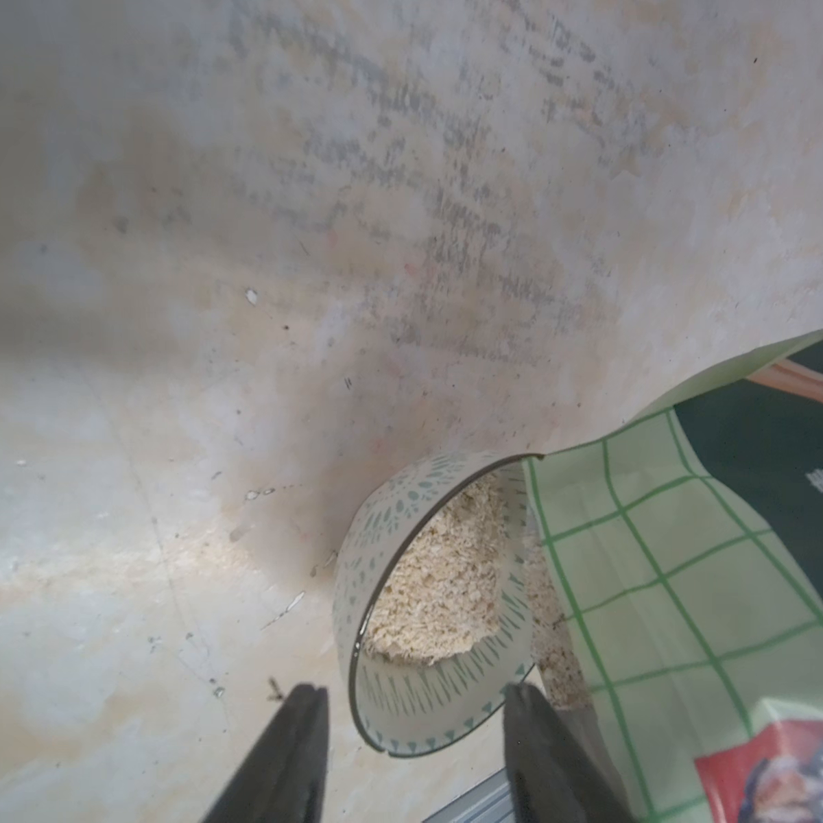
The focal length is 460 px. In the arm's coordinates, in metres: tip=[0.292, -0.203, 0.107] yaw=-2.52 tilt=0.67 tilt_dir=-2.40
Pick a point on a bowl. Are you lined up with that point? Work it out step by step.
Bowl: pixel (416, 707)
Where the gripper would land if it went straight down: (237, 502)
Offset right in the picture ≈ 0.044 m
Offset up in the picture ≈ -0.084 m
Picture right, in the arm's axes = (cos(yaw), sin(yaw)) = (cos(-2.52), sin(-2.52)) = (-0.813, -0.582)
Picture up, in the arm's axes = (-sin(yaw), cos(yaw)) = (0.582, -0.813)
Move = offset right × picture right + offset up × picture up = 0.044 × (-0.813, -0.582) + (-0.084) × (0.582, -0.813) = (-0.085, 0.043) m
New position = tip + move = (0.292, -0.203) + (-0.085, 0.043) = (0.207, -0.160) m
Distance to move = √((-0.085)² + 0.043²) = 0.095 m
Lined up (within 0.02 m)? 0.095 ≥ 0.02, so no
